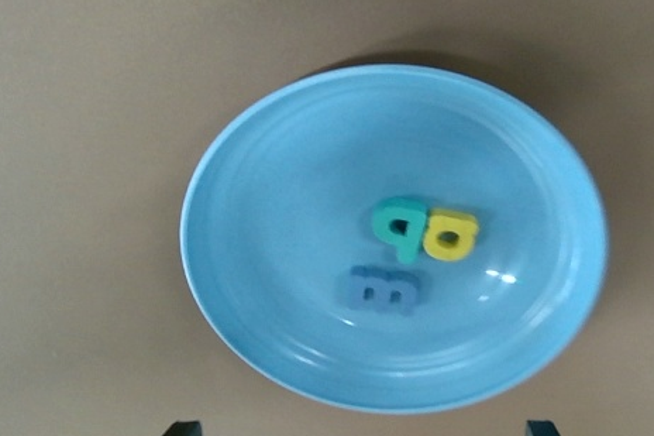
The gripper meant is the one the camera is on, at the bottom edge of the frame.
sideways offset the blue plate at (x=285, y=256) vs gripper
(1) 4.8 centimetres right (2) 4.8 centimetres left
2
For the gripper to line up with the blue plate, what vertical move in the end effector's frame is needed?
(1) 3.8 centimetres up (2) 3.8 centimetres down
1
How far should I advance the hand so its fingertips are level with the blue plate?
(1) 11.3 centimetres (2) 6.2 centimetres
1
